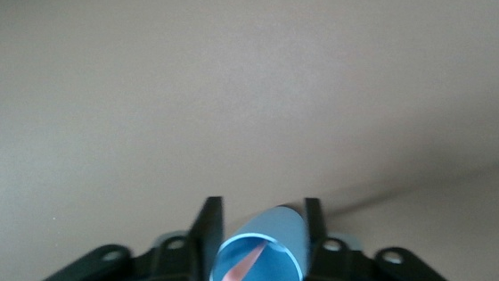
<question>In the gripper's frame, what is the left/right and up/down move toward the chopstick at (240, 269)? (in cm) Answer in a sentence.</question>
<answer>Aligning the claw with the chopstick at (240, 269) in the gripper's own frame takes 2.8 centimetres left and 10.1 centimetres down.</answer>
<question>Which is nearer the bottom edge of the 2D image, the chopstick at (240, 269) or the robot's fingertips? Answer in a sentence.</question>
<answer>The chopstick at (240, 269) is nearer the bottom of the 2D image than the robot's fingertips.</answer>
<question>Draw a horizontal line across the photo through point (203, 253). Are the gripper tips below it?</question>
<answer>No.</answer>
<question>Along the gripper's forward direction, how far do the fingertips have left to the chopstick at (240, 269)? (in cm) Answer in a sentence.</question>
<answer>Along the tool axis, the chopstick at (240, 269) sits beyond the tool tip by 11.1 centimetres.</answer>
